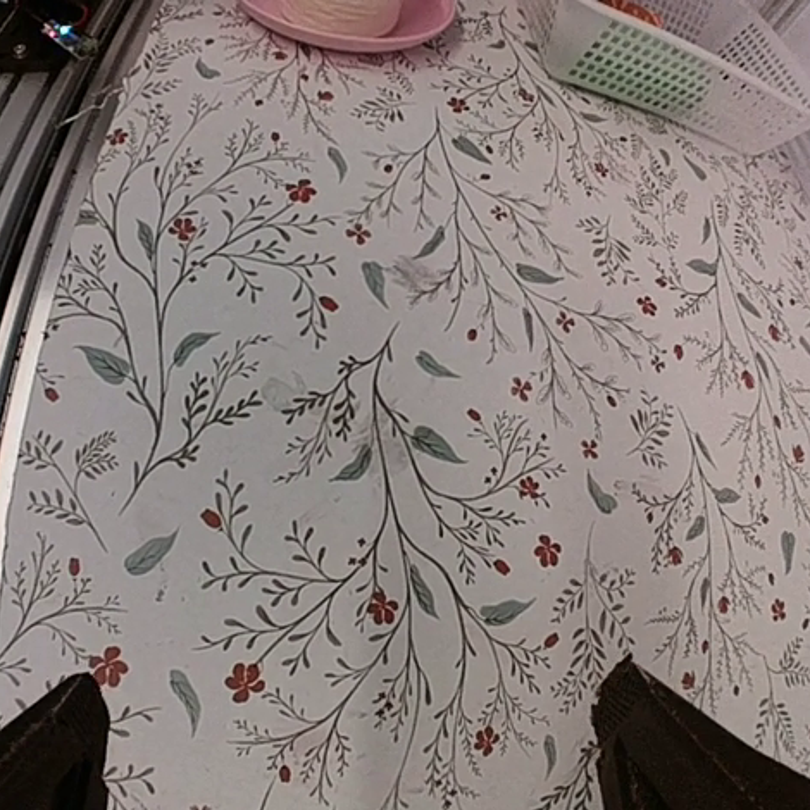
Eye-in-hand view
hand lateral shift for the floral cloth located at (452,395) ... 5.8cm right
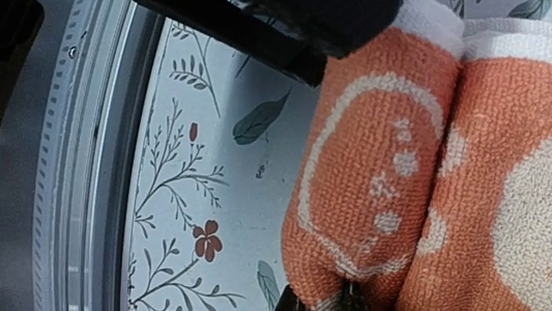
hand lateral shift for the cloth located at (472,186) ... 3.5cm right
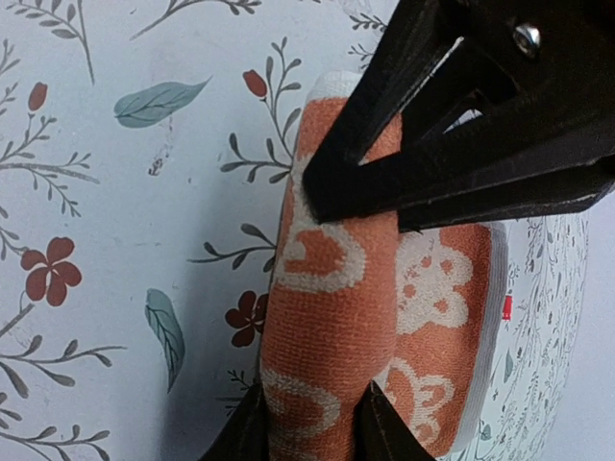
hand lateral shift for the towel located at (385,306) ... 1.8cm right
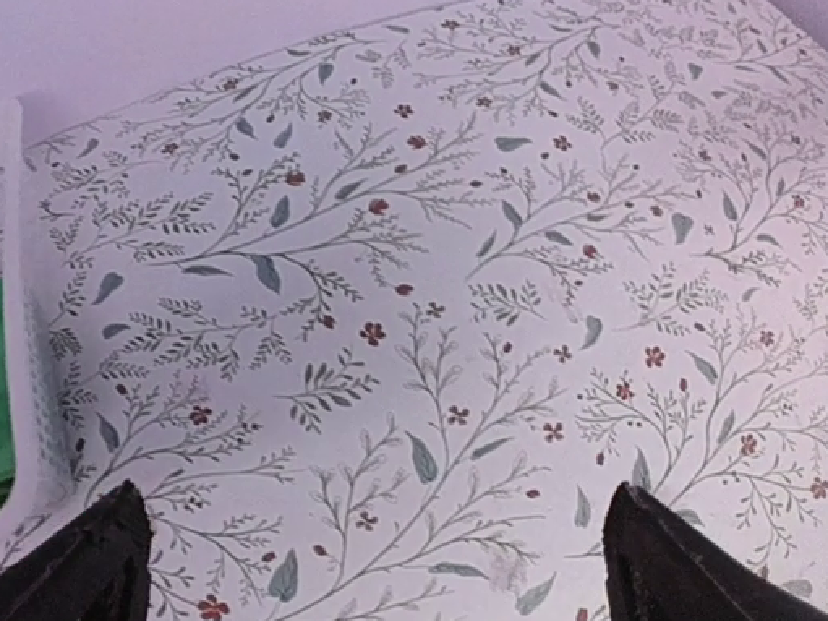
hand lateral shift for the floral cloth located at (404,284) ... 1.8cm right
